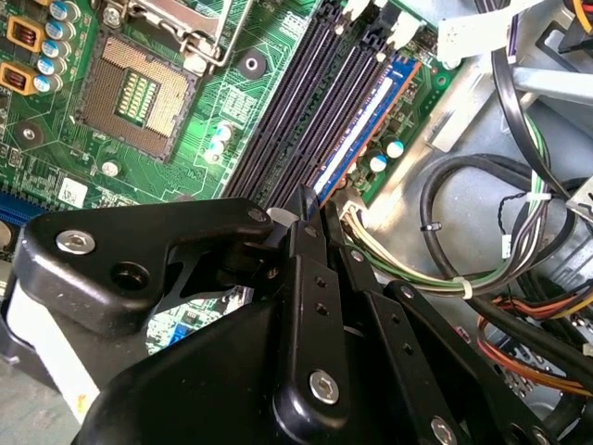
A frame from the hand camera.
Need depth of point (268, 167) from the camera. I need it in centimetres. about 17.1 centimetres
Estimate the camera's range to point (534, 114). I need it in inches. about 7.0 inches
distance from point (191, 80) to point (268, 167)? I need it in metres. about 0.050 metres
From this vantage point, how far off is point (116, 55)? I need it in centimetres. about 15.0 centimetres
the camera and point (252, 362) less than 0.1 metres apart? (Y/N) Y
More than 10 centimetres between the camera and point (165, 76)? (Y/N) Y
